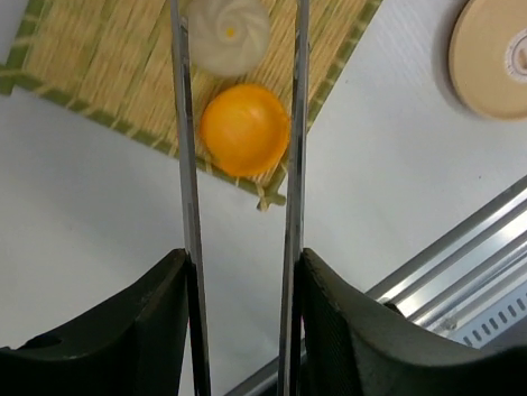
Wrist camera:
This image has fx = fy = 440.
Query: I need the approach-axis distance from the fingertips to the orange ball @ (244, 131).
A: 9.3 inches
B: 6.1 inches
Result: B
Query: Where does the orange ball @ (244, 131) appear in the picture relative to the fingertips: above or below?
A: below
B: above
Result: B
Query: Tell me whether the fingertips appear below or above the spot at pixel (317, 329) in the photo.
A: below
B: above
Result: B
